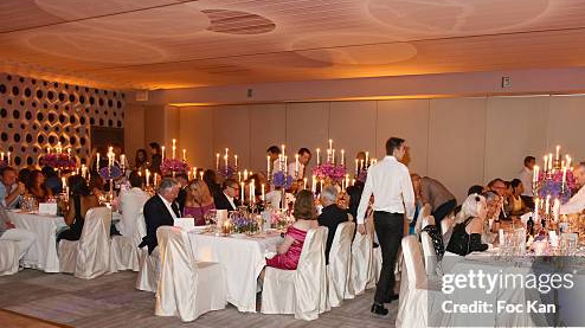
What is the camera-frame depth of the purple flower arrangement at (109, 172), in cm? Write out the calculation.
Edges: (99, 174), (123, 170)
Actual size across the view ≈ 36.3 cm
Size in the image = sqrt((123 - 99)^2 + (174 - 170)^2) = 24 px
Focal length ≈ 520 px
Depth = focal length * actual size / size in the image = 520 * 36.3 / 24 = 786.5 cm
